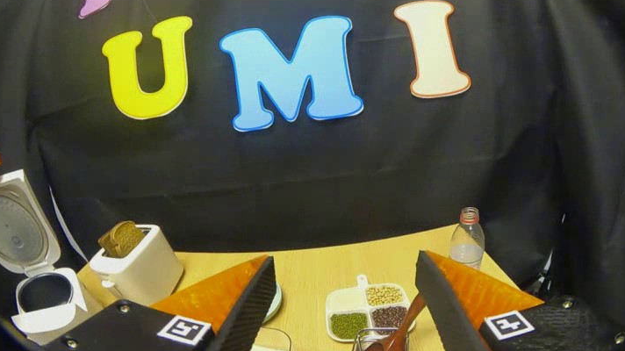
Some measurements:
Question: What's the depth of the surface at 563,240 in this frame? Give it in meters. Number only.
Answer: 0.606

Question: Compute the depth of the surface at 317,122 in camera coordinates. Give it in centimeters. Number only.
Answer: 71.4

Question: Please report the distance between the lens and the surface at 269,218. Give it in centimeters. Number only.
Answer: 78.9

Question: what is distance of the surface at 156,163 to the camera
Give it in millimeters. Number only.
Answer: 743

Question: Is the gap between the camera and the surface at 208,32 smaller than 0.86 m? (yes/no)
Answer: Yes.

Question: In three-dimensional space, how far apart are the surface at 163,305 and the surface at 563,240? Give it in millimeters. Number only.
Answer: 997

